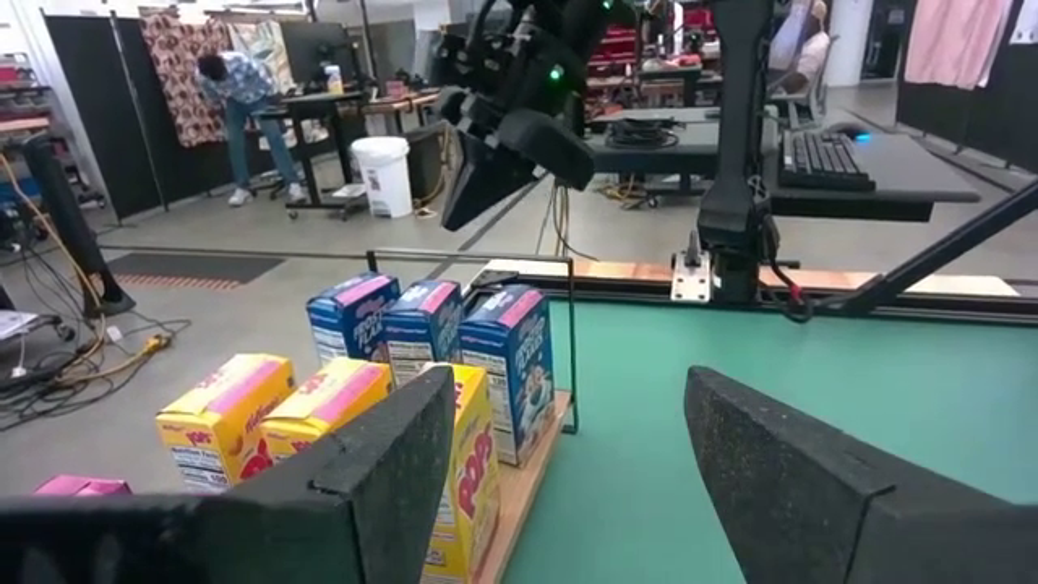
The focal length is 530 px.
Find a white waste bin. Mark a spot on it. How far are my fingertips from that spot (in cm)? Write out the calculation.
Where the fingertips would meet: at (572, 389), depth ≈ 11.0 cm
White waste bin: at (386, 176), depth ≈ 423.7 cm
Forward = object depth - fingertip depth = 423.7 - 11.0 = 412.7 cm
Right of the fingertips ≈ -111.3 cm
Down from the fingertips ≈ -99.6 cm
Straight-line distance = √(forward² + right² + down²) = √(412.7² + (-111.3)² + (-99.6)²) = 438.9 cm
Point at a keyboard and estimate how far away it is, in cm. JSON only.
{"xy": [827, 159], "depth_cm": 106.0}
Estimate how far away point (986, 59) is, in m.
4.042
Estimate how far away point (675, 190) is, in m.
4.349
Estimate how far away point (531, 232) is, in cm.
371.8
